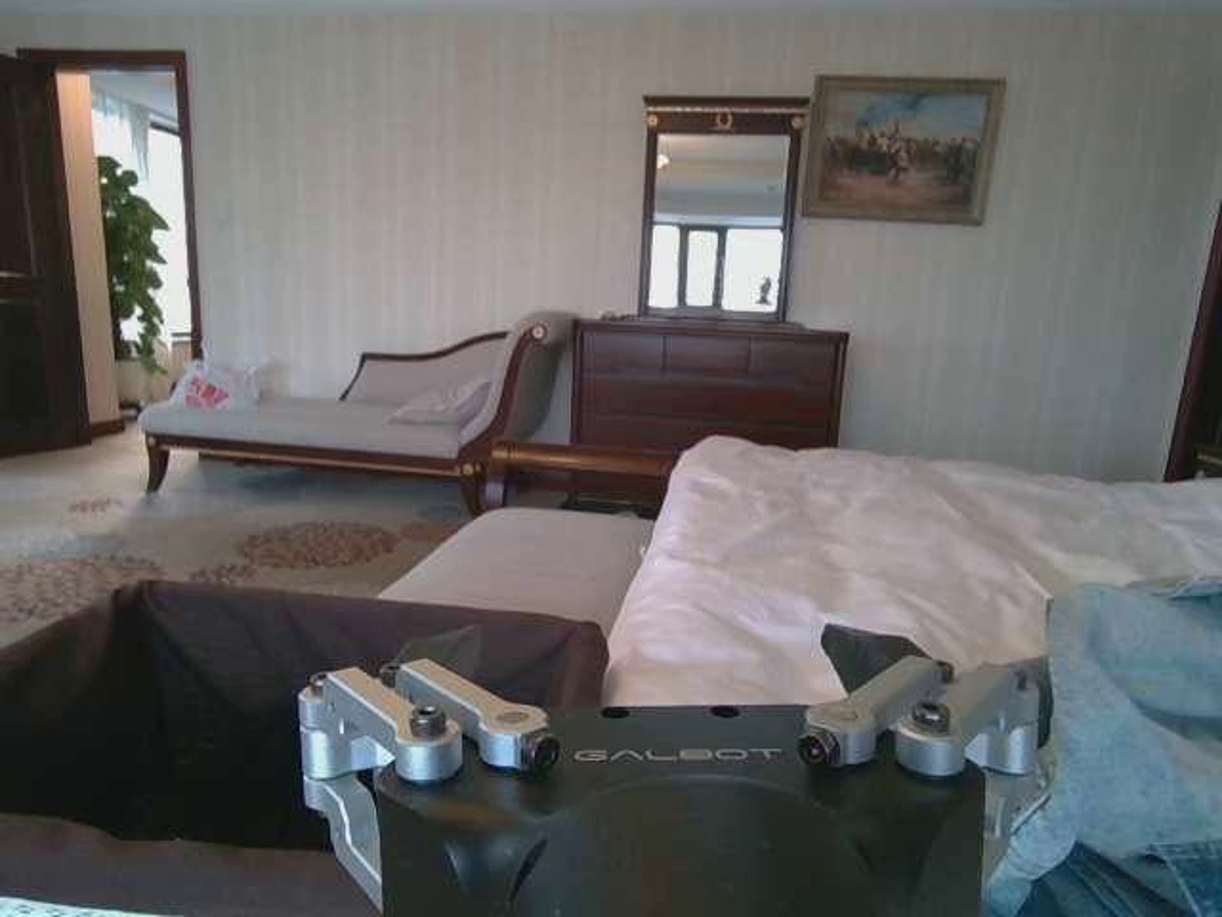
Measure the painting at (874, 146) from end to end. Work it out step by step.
Real size ≈ 79.1 cm
Opposite edges: (810, 143), (991, 152)
Apparent size = √((991 - 810)² + (152 - 143)²) = 181 px
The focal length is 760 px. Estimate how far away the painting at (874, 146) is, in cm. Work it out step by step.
Distance from the camera = focal length · real size / apparent size = 760 · 79.1 / 181 = 332.1 cm
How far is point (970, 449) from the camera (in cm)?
356.7
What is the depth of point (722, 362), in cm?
318.2
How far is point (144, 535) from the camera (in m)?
2.79
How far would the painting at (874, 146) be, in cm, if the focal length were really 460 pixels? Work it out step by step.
Distance from the camera = focal length · real size / apparent size = 460 · 79.1 / 181 = 201.0 cm
